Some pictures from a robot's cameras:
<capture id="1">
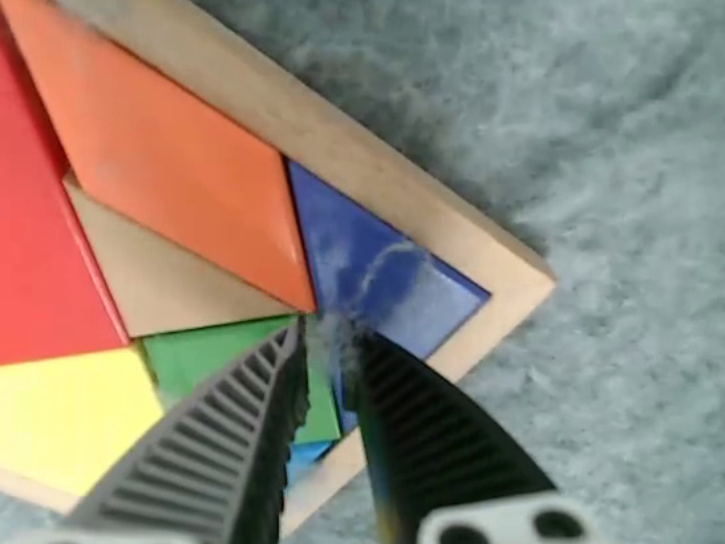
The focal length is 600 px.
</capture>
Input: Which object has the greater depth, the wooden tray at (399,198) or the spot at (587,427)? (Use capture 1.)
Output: The spot at (587,427)
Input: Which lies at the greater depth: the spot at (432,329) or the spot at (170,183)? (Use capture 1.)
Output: The spot at (432,329)
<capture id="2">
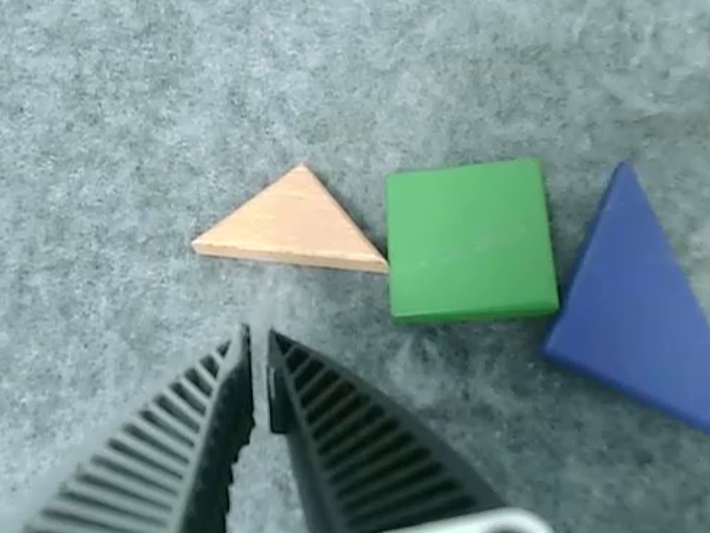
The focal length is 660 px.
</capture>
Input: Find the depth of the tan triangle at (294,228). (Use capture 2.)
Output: 6.5 in
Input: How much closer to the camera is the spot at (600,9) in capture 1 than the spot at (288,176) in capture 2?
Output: 3.5 in
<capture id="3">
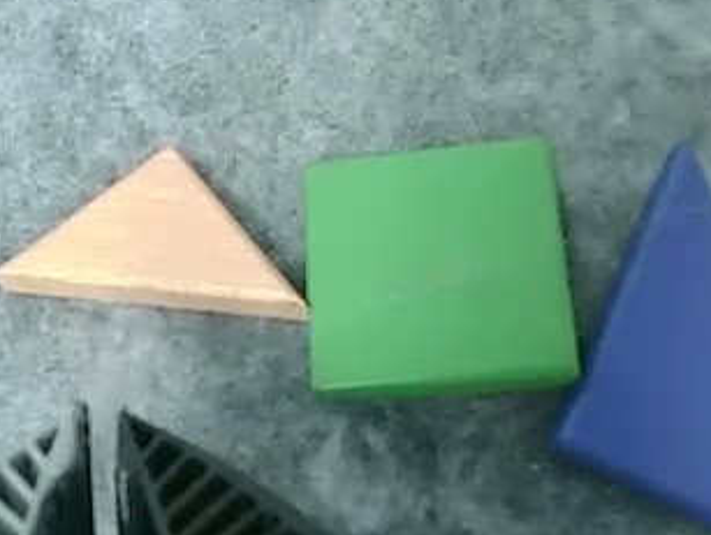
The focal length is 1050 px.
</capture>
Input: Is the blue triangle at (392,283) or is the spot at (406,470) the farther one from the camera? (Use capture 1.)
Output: The blue triangle at (392,283)
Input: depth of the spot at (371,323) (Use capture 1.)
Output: 4.7 in
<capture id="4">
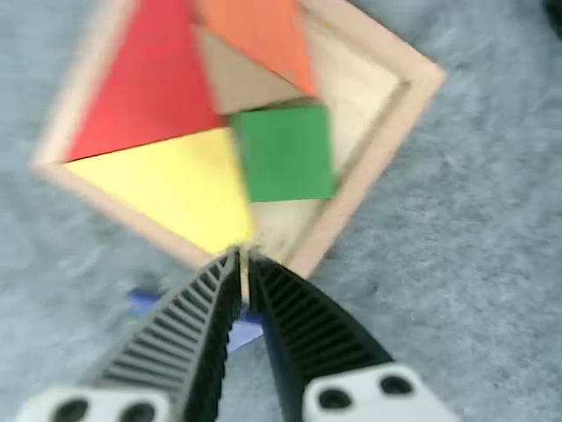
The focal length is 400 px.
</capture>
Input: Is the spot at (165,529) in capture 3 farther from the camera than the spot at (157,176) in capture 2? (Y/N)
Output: N
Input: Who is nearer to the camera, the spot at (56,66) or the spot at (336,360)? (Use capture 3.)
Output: The spot at (336,360)
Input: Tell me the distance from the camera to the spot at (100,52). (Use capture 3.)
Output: 7.2 in
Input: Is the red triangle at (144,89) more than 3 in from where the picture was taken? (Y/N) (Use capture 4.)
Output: Y
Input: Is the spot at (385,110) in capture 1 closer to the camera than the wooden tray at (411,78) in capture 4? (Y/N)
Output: Y
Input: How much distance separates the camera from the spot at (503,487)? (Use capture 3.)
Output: 6.6 in
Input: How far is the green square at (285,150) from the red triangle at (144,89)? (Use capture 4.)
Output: 2.1 in
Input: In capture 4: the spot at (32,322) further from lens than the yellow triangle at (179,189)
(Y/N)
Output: Y
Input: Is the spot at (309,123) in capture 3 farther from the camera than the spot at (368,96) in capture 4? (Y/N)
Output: Y
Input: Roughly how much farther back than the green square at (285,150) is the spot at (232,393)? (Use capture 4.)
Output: 1.9 in
